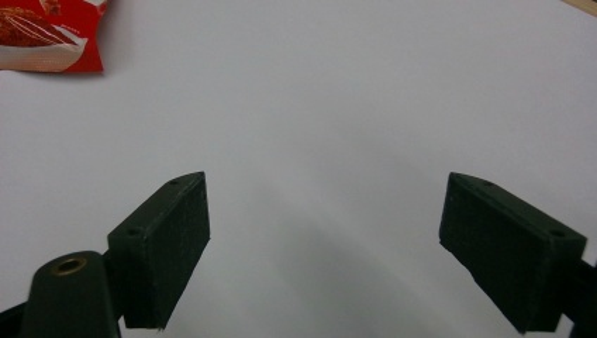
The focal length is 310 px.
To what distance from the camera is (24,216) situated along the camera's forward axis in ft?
0.448

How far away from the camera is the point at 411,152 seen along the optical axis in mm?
173

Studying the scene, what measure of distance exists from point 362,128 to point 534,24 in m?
0.203

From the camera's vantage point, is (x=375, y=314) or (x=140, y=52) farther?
(x=140, y=52)

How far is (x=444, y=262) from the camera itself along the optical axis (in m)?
0.141

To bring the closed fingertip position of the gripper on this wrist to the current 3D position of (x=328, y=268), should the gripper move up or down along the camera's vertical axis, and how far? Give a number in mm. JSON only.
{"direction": "down", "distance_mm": 37}

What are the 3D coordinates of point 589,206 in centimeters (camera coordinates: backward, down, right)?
(-16.3, 2.0, 15.6)

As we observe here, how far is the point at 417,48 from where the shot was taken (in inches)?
8.87

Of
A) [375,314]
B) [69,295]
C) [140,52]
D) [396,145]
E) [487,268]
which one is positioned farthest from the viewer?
[140,52]

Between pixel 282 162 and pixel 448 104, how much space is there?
0.382 ft

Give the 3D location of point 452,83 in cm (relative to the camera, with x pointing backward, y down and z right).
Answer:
(-20.7, -5.8, 10.5)

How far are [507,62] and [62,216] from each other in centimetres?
29.4

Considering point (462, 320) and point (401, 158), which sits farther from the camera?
point (401, 158)

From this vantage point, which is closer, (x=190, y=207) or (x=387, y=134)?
(x=190, y=207)

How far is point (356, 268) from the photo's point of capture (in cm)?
13.6

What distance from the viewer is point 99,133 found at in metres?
0.164

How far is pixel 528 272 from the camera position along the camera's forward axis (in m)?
0.068

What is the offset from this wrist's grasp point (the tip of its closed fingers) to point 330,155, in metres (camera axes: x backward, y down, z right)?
(-0.055, -0.014, 0.009)

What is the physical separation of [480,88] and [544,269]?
0.581ft

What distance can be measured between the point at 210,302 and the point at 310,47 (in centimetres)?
17.4

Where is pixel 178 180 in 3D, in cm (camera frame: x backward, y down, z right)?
(-8.9, 0.4, -3.5)

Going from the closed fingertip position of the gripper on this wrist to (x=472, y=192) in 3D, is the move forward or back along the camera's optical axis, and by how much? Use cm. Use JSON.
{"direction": "back", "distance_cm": 2.9}

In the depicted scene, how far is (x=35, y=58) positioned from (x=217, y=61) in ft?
0.333

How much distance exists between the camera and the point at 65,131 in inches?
6.39

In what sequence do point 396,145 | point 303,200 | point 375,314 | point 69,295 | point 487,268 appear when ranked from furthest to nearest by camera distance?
1. point 396,145
2. point 303,200
3. point 375,314
4. point 487,268
5. point 69,295

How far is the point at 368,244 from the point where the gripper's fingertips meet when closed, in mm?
48

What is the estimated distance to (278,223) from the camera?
0.475ft
